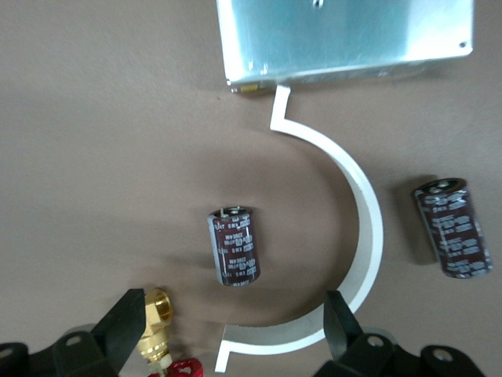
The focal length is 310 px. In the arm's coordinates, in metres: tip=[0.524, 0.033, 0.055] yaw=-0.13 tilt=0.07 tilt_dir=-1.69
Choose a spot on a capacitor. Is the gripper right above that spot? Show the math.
Capacitor: pixel (234, 245)
Where the gripper would land: (237, 280)
Error right in the image ≈ -0.001 m
Error up in the image ≈ 0.024 m
Image right, in the arm's axes = (cos(yaw), sin(yaw)) = (cos(-0.13), sin(-0.13)) = (0.992, -0.130)
Image up, in the arm's axes = (-sin(yaw), cos(yaw)) = (0.130, 0.992)
Move = error right × image right + error up × image up = -0.001 × (0.992, -0.130) + 0.024 × (0.130, 0.992) = (0.002, 0.024) m
Target = tip + move = (0.524, 0.033) + (0.002, 0.024) = (0.526, 0.057) m
Length of the move = √(0.002² + 0.024²) = 0.024 m
Lined up (within 0.02 m)? 0.024 ≥ 0.02, so no
